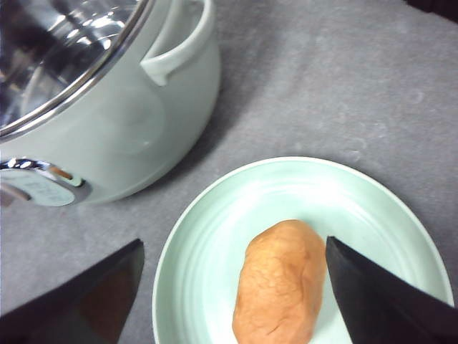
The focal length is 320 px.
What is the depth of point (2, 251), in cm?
34.2
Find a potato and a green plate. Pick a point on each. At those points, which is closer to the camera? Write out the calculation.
Potato: pixel (282, 275), depth: about 19.5 cm
Green plate: pixel (342, 202), depth: about 25.0 cm
Depths: 19.5 < 25.0
Closer: potato
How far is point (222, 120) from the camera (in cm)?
32.5
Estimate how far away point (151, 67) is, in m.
0.212
